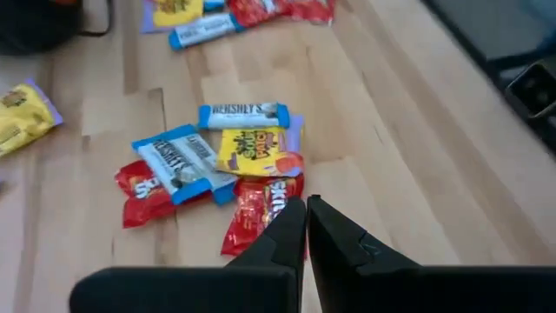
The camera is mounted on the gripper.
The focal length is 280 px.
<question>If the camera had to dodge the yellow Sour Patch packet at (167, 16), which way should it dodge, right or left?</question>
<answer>right</answer>
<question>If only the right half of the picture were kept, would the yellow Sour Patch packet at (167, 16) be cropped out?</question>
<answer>yes</answer>
